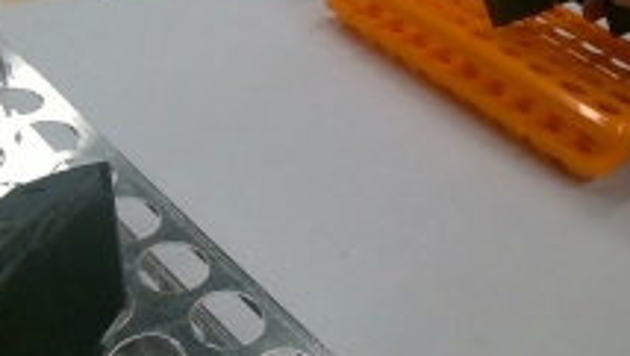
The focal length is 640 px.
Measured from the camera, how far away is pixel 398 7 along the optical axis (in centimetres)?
41.7

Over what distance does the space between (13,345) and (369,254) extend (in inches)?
9.28

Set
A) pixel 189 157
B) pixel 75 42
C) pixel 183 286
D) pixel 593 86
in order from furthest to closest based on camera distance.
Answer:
pixel 75 42 > pixel 593 86 > pixel 189 157 > pixel 183 286

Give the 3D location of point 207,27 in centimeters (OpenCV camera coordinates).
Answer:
(-7.2, -10.3, 44.4)

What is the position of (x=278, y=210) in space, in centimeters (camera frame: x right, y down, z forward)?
(-1.7, 1.6, 31.1)

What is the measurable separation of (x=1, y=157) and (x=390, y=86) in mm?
268

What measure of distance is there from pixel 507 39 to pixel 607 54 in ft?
0.232

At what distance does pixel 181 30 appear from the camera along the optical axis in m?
0.433

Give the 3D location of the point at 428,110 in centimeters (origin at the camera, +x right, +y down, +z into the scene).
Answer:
(7.3, -4.4, 40.7)

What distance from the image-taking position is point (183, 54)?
0.411 meters

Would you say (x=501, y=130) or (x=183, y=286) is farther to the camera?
(x=501, y=130)

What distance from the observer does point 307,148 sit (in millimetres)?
355

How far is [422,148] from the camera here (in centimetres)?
37.3

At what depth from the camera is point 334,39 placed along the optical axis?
1.506ft

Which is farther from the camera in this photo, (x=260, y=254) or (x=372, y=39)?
(x=372, y=39)

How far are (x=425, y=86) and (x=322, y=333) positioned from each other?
223 millimetres

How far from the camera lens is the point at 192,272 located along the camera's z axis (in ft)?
0.583

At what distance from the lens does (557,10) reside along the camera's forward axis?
447 mm

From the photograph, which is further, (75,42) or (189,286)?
(75,42)

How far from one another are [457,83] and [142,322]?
292 mm

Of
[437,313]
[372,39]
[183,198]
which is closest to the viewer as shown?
[437,313]

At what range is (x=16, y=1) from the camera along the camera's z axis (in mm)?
465

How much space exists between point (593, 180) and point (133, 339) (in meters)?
0.304
